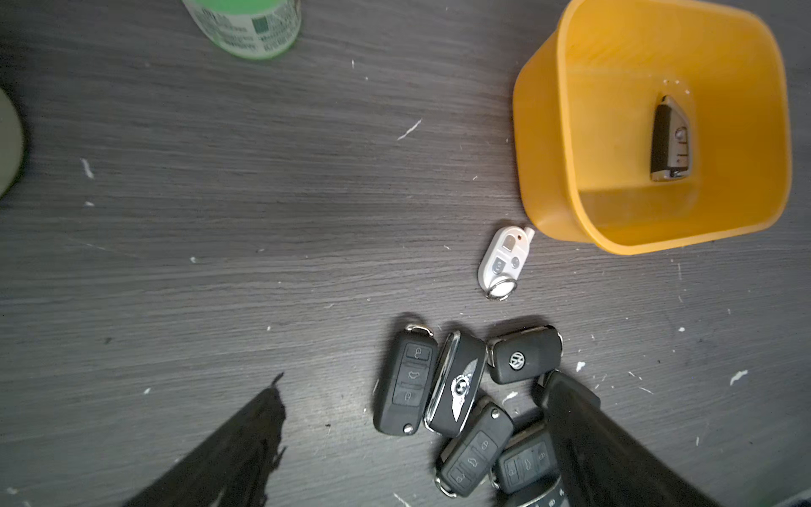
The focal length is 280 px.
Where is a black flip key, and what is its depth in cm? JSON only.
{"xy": [404, 388], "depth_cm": 18.8}
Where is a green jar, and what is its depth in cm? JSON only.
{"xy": [251, 27], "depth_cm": 15.1}
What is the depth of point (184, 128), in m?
0.167
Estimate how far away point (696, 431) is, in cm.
29.7
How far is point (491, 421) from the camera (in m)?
0.207
